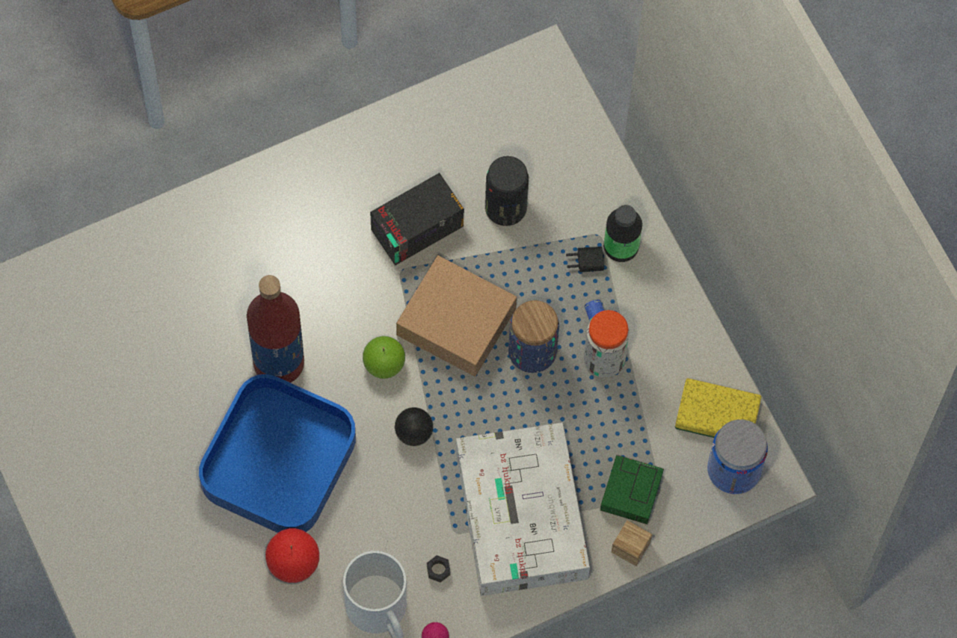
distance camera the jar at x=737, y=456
455 centimetres
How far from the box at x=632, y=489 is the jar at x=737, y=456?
17 centimetres
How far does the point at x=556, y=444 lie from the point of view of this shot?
461 centimetres
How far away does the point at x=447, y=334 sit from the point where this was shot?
468 centimetres
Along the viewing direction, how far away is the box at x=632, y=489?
462 centimetres
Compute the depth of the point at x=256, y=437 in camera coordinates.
467 centimetres
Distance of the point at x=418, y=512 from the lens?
463 centimetres
